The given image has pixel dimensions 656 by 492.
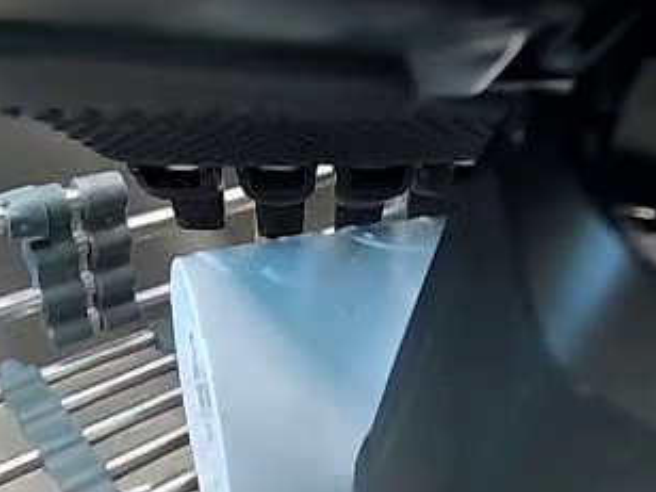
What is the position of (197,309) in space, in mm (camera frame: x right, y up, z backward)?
(-21, -10, -99)

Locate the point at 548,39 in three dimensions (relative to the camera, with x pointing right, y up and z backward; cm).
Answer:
(1.6, 1.5, -5.1)

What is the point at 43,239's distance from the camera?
19.7 cm

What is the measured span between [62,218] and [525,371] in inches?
7.08

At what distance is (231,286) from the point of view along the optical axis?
103 mm

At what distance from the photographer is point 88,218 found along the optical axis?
20.3 cm

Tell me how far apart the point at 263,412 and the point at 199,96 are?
50 millimetres

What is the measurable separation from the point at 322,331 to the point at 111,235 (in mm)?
130

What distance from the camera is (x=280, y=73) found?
5.5cm

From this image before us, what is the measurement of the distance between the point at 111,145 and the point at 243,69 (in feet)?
0.102

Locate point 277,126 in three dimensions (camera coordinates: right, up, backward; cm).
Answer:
(-0.5, 1.2, -6.9)

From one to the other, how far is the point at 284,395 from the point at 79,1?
60 mm

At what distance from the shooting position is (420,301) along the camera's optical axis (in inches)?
2.46

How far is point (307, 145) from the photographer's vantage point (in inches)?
2.88

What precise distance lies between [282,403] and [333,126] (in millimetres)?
44

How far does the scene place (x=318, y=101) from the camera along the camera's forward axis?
57mm

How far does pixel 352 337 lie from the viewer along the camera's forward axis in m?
0.099

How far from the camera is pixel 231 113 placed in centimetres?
6.4
